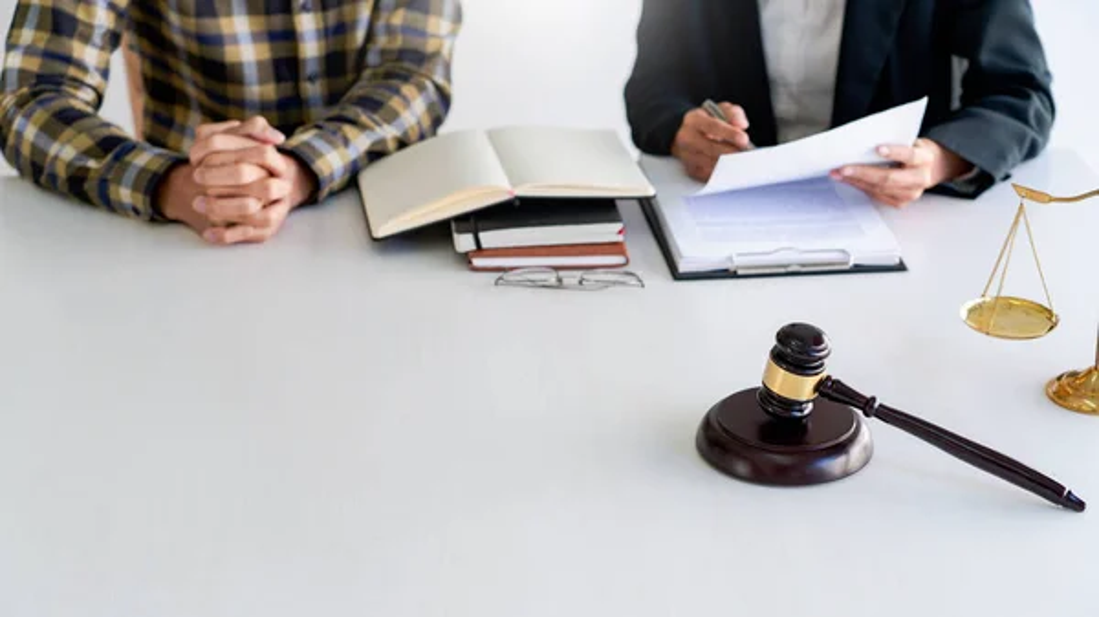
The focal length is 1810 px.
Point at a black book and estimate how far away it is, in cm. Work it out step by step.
Pixel: (539, 224)
Endpoints: (451, 229), (621, 218)
Apparent size = sqrt((621 - 451)^2 + (229 - 218)^2) = 170 px
Real size: about 15.5 cm
Distance = focal length * real size / apparent size = 1810 * 15.5 / 170 = 165.0 cm
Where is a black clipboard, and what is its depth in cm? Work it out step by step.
Pixel: (748, 275)
Endpoints: (656, 242), (907, 270)
Apparent size = sqrt((907 - 656)^2 + (270 - 242)^2) = 253 px
Real size: about 24.3 cm
Distance = focal length * real size / apparent size = 1810 * 24.3 / 253 = 173.8 cm
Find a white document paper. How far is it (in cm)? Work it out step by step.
Pixel: (819, 151)
Endpoints: (698, 193), (922, 119)
Apparent size = sqrt((922 - 698)^2 + (193 - 119)^2) = 236 px
Real size: about 21.6 cm
Distance = focal length * real size / apparent size = 1810 * 21.6 / 236 = 165.7 cm
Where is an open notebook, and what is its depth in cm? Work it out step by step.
Pixel: (495, 174)
Endpoints: (359, 189), (631, 156)
Apparent size = sqrt((631 - 359)^2 + (189 - 156)^2) = 274 px
Real size: about 25.4 cm
Distance = focal length * real size / apparent size = 1810 * 25.4 / 274 = 167.8 cm
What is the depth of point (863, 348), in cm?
151.2
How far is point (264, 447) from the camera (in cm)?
138.6
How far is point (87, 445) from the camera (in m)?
1.389
